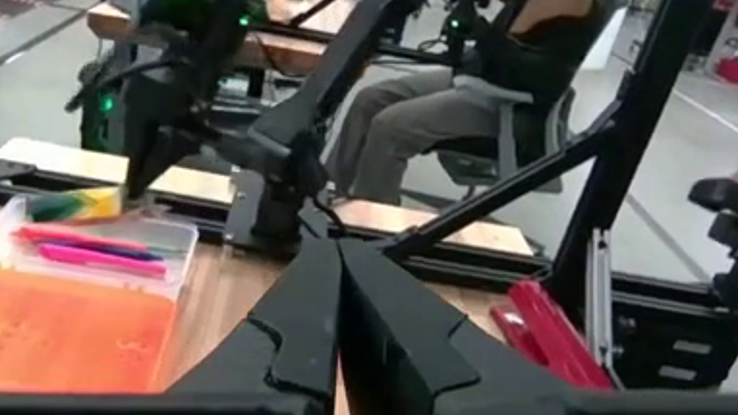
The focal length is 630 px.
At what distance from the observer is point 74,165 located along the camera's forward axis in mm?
833

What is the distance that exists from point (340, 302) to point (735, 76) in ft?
23.286

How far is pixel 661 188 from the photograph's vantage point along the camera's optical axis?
3.855 m

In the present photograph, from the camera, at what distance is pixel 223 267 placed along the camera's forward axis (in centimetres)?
72.9

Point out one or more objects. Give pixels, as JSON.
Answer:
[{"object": "seated person", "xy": [518, 22]}]

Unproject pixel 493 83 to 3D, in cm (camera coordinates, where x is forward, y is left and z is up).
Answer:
(178.3, -34.2, 34.8)

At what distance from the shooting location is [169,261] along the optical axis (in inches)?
27.58

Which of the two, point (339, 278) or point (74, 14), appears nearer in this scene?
point (339, 278)

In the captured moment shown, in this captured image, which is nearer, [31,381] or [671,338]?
[31,381]

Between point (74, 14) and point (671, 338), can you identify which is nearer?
point (671, 338)

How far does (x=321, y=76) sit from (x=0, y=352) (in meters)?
0.391

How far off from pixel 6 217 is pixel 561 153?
63.9cm

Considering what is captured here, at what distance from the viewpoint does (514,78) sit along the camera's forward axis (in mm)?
1744

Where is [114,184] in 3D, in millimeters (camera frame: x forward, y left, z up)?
(801, 340, 30)

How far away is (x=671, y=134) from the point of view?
191.71 inches

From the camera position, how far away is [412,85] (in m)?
1.883

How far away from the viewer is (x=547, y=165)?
29.22 inches

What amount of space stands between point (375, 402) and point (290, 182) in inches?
25.19
